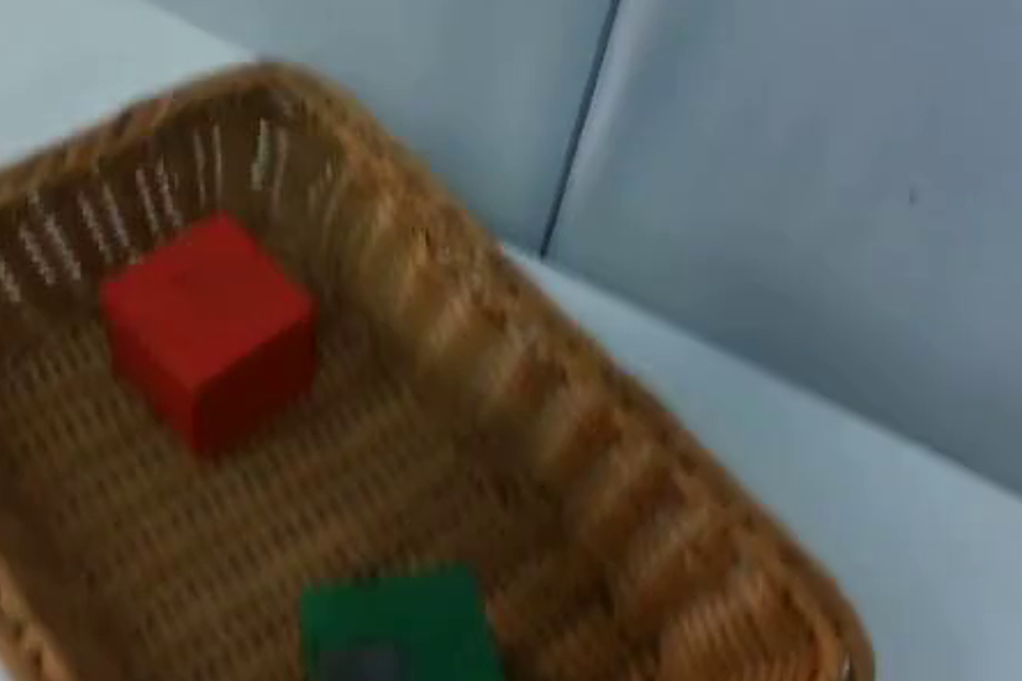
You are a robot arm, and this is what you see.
### If the two objects switched spots, which would shift right in the camera's view, the green cube seen at (424,613) or the red cube seen at (210,325)?
the red cube

### Knock the red cube seen at (210,325) into the green cube seen at (424,613): which way does the green cube seen at (424,613) go on camera, left or right?
right

### Which half of the picture would contain the part of the basket seen at (691,666), right or left, after a flip that keeps the left and right edges where they are?
right

